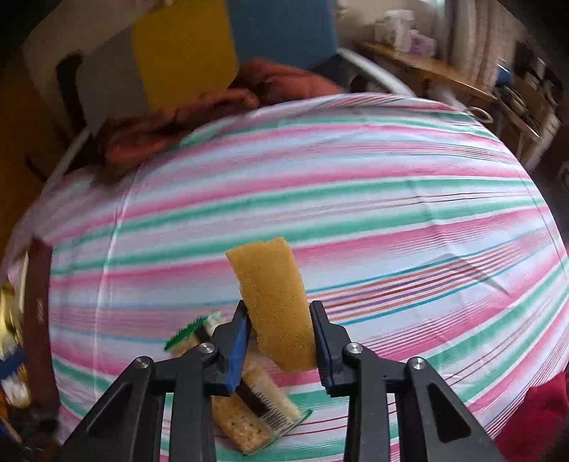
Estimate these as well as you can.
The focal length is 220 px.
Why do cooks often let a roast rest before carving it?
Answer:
Resting helps the meat keep more of its juices when it is cut.
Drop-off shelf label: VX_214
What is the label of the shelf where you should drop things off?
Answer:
The drop-off shelf label is VX_214.
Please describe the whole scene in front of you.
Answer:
My black gripper is over a bed or table covered with a striped cloth in white, pink and green, with a yellowish ribbed block between its fingers. A small packet with green edges lies on the cloth nearby. Behind it are a brown bundled cloth, panels in grey, yellow and blue, and a cluttered wooden surface.
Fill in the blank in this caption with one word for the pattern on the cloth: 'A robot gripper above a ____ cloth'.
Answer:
striped
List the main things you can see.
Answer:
gripper fingers, yellowish block, green-edged packet, striped cloth, brown cloth
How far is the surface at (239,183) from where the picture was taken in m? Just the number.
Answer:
0.228
